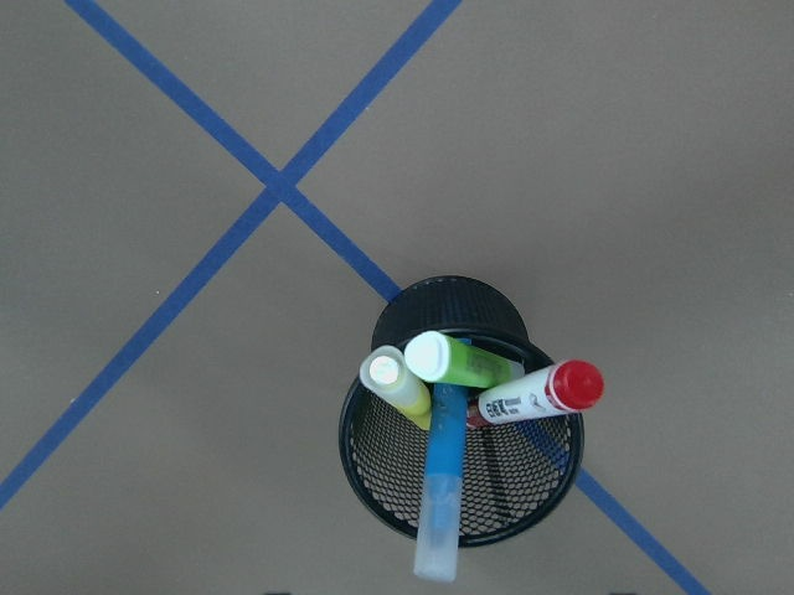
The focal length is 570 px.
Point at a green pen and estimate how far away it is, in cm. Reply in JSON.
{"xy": [437, 356], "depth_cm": 17.0}
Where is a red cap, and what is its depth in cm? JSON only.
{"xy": [577, 383], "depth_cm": 14.9}
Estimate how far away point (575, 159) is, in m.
0.274
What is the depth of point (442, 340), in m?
0.172
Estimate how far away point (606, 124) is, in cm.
26.9
